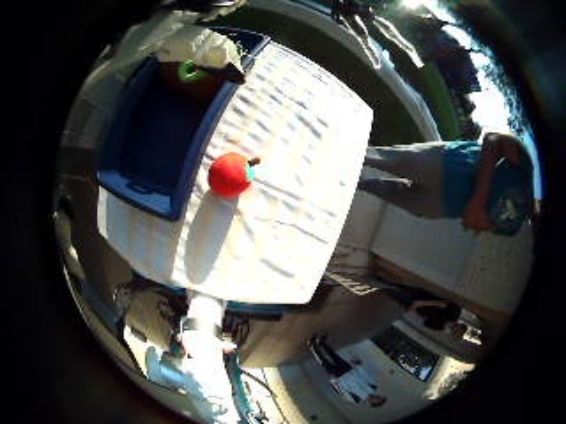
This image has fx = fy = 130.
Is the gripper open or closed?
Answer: Can't tell from this view
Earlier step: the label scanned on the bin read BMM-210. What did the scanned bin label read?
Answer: BMM-210
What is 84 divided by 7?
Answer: 12
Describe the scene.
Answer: A wide fisheye view shows a pale table outdoors with a red, apple-like object and a blue bin on it. The bin holds a few items, including something whitish. Several people are around the table, one of them in a blue top with folded arms.
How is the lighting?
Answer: Bright sunlight casts strong shadows, and some areas are overexposed.
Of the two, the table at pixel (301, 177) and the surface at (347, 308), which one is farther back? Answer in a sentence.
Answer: The surface at (347, 308) is the more distant one.
